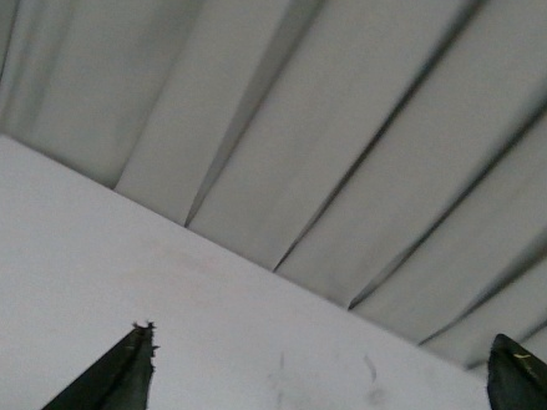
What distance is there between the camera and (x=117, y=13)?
47.6 cm

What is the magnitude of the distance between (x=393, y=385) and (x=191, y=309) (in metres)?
0.266

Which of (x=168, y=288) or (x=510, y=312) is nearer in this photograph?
(x=168, y=288)

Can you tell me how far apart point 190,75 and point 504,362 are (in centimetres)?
44.2

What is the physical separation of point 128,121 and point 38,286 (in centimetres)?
20.0

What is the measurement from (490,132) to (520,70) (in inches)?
2.48

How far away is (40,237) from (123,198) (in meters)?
0.129

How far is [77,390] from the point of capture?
0.253 feet

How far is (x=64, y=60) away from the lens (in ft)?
1.663

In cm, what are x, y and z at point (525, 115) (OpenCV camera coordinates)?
(24.6, -8.8, 48.9)

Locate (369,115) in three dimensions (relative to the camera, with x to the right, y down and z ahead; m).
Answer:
(0.094, -0.087, 0.491)

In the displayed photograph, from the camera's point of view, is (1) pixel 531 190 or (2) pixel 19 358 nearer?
(2) pixel 19 358

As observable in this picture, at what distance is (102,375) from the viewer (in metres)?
0.080

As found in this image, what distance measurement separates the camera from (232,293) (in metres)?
0.572

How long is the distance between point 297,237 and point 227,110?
0.177 meters

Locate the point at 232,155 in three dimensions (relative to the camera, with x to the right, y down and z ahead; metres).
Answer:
(-0.044, -0.053, 0.536)

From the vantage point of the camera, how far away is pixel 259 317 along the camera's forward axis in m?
0.566

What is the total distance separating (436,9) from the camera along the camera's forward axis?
0.439 m

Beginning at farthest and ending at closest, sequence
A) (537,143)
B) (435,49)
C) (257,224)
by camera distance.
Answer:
(257,224), (537,143), (435,49)

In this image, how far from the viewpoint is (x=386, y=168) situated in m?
0.530

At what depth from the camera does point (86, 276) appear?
482mm

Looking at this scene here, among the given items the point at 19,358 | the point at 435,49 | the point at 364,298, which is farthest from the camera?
the point at 364,298
